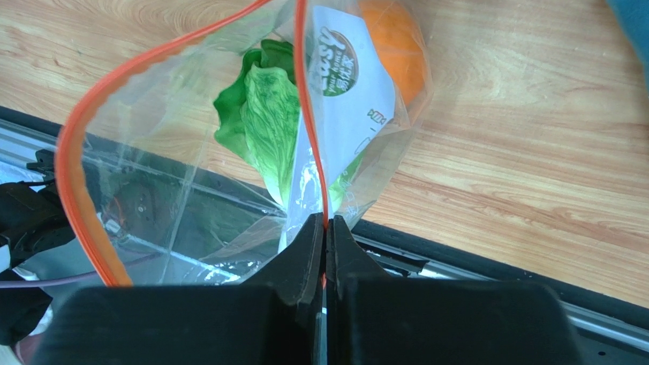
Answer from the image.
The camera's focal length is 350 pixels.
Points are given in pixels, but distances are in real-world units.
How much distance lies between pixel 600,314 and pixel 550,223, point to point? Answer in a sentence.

That's roughly 12.8 cm.

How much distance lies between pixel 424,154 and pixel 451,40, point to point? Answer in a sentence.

That's roughly 10.4 cm.

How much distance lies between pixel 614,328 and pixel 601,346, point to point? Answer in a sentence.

That's roughly 2.3 cm.

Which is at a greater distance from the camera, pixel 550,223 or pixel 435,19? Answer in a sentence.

I think pixel 550,223.

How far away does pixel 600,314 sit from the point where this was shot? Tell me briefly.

Looks like 35.9 cm.

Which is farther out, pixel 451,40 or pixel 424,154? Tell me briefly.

Pixel 424,154, I'd say.

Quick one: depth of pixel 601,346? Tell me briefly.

36.1 cm or so.

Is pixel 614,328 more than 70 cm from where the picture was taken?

Nope.

